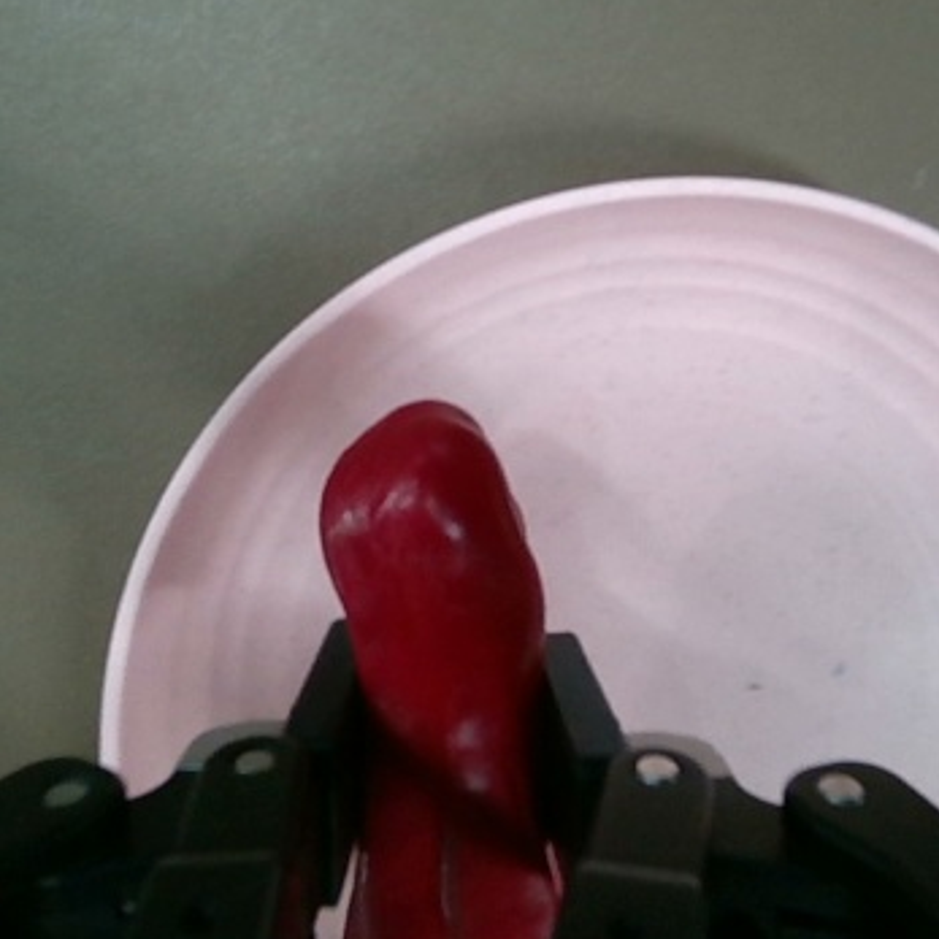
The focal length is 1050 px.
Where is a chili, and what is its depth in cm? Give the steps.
Position in the image: (437, 618)
Edges: (364, 691), (540, 681)
Apparent size = √((540 - 364)² + (691 - 681)²) = 176 px
Real size ≈ 2.3 cm
Depth = focal length × real size / apparent size = 1050 × 2.3 / 176 = 13.7 cm
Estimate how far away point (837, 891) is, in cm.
9.9
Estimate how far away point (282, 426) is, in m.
0.184
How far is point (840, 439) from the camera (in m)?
0.200
